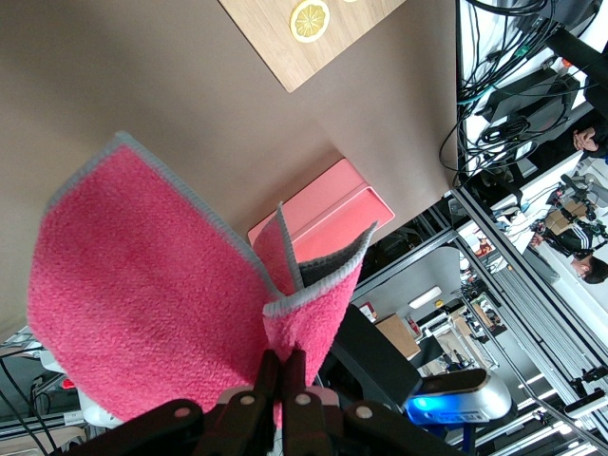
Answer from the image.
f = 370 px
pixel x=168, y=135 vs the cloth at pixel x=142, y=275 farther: Pixel x=168, y=135
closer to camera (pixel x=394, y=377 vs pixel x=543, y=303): Pixel x=394, y=377
